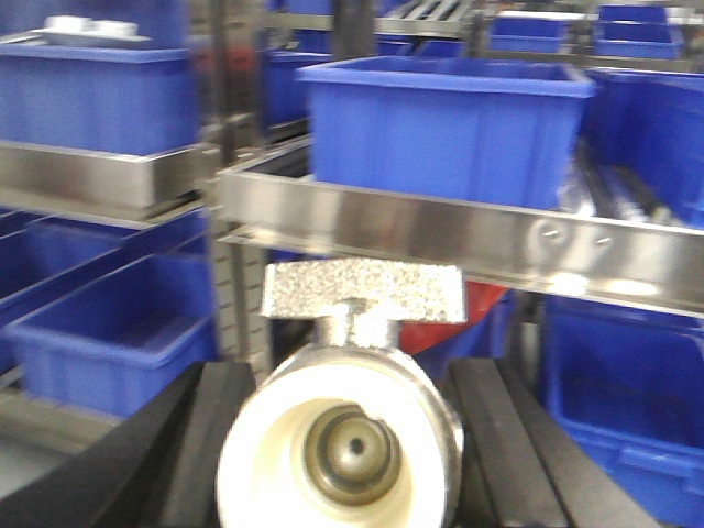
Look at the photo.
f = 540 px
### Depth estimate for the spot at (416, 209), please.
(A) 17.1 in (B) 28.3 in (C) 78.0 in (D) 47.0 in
B

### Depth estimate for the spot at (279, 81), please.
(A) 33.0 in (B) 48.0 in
B

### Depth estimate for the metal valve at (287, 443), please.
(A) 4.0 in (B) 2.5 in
A

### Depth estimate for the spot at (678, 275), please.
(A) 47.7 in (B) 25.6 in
B

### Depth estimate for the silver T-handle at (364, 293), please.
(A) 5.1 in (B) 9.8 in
A

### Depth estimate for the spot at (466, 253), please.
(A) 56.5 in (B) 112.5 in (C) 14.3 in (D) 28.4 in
D

